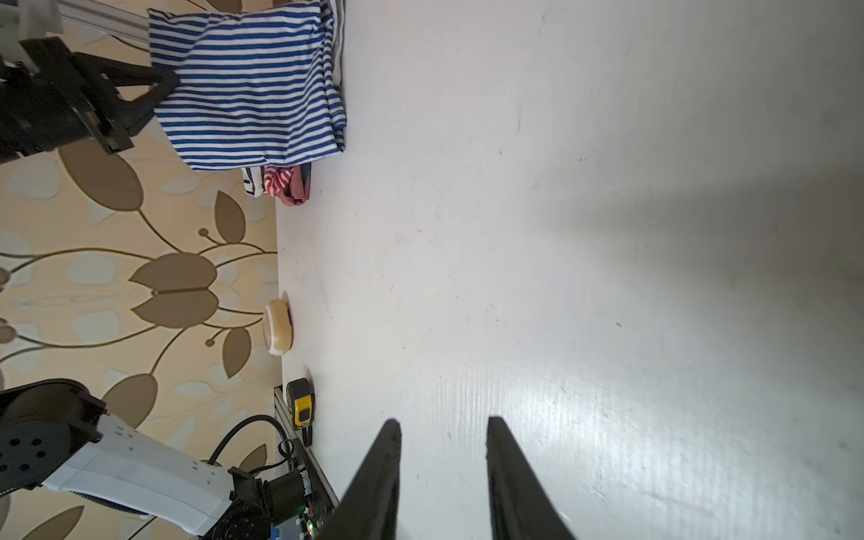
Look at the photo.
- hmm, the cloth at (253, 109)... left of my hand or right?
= left
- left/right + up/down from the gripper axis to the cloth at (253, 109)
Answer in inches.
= left 9.2, then up 3.3
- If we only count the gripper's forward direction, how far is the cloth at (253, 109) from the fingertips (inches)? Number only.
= 14.2
